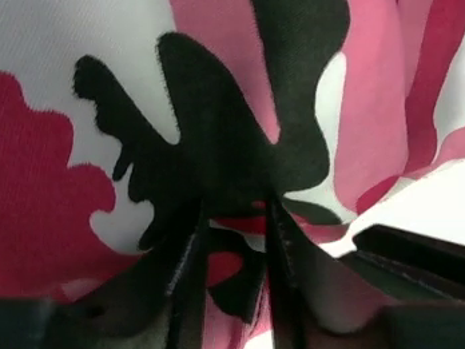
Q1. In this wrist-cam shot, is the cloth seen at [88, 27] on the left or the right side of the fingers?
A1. left

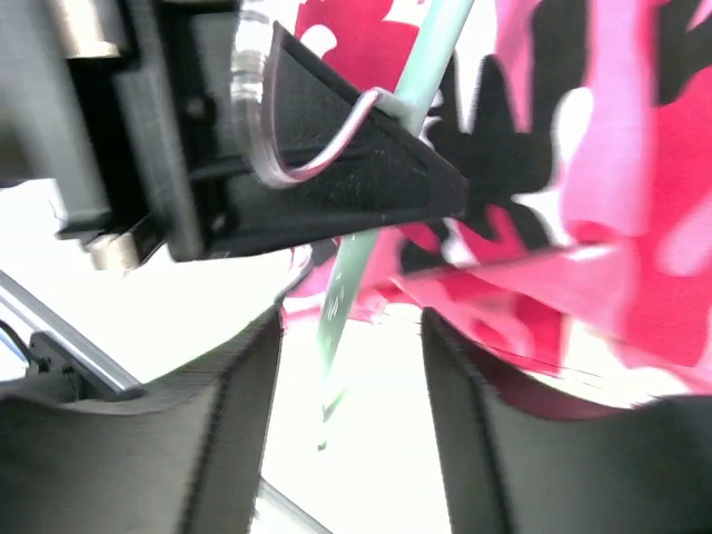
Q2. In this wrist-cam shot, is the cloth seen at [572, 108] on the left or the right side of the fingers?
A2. right

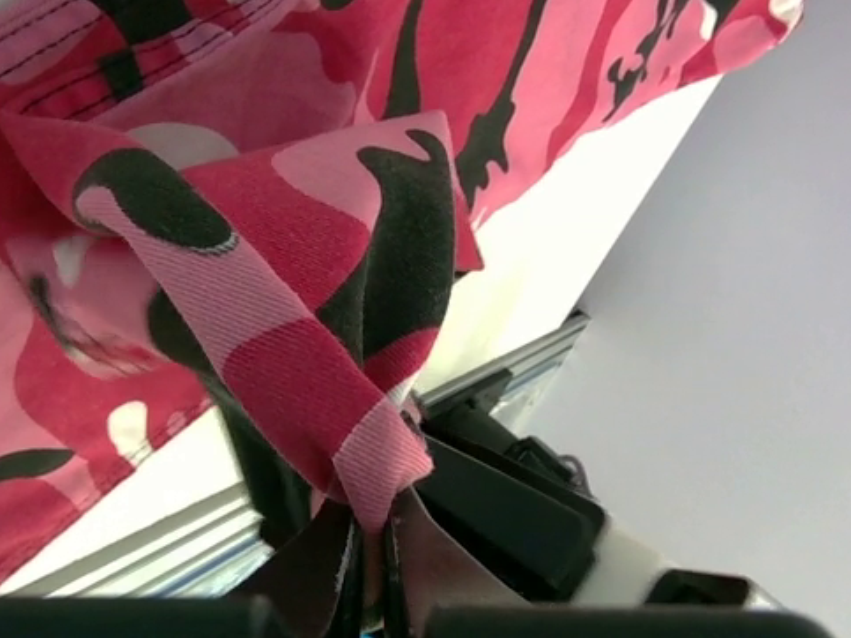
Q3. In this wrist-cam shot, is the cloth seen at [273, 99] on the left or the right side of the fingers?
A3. left

